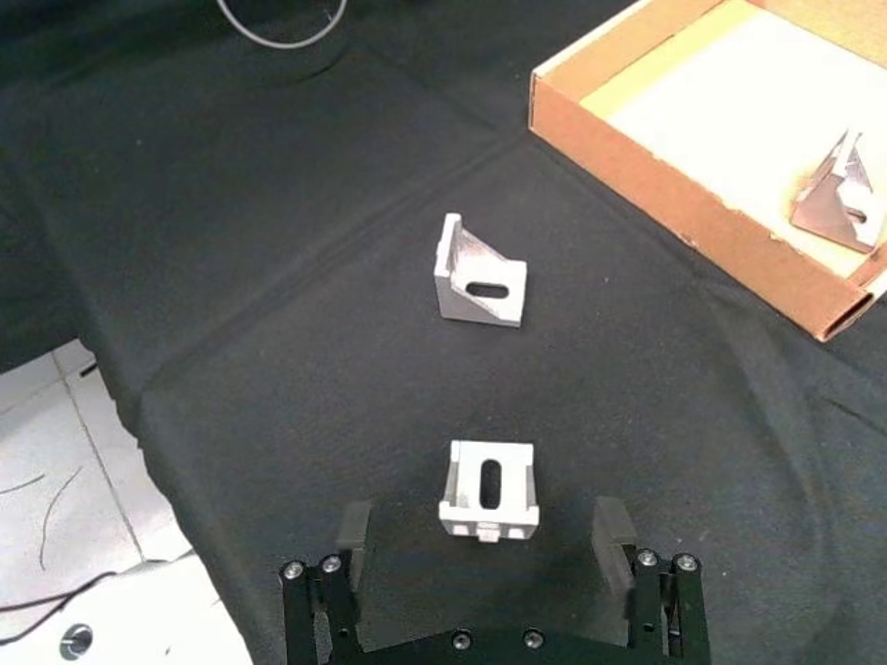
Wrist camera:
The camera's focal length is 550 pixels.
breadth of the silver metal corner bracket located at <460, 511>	3.5 cm
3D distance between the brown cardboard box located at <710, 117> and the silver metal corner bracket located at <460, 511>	28.2 cm
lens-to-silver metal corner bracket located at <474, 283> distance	27.8 cm
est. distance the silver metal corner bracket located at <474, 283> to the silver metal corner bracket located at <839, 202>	17.8 cm
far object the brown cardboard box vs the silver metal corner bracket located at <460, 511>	the brown cardboard box
